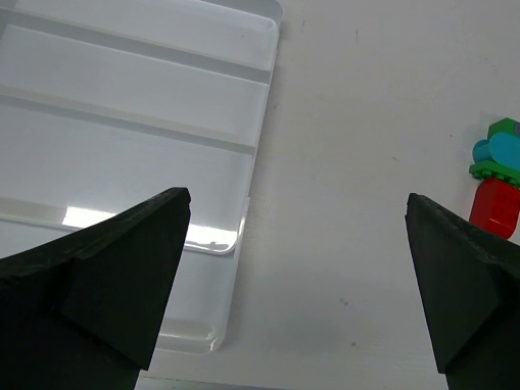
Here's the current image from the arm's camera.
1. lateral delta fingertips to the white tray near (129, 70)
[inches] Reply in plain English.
Should be 7.0 inches left.
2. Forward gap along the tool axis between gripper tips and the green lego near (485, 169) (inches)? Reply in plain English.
I'd say 7.2 inches.
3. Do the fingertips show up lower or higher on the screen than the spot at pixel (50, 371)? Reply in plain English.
The fingertips are higher in the image.
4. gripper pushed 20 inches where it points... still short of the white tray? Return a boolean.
False
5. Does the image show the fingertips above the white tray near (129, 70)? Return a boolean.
False.
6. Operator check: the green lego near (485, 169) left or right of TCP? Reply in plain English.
Hmm, right.
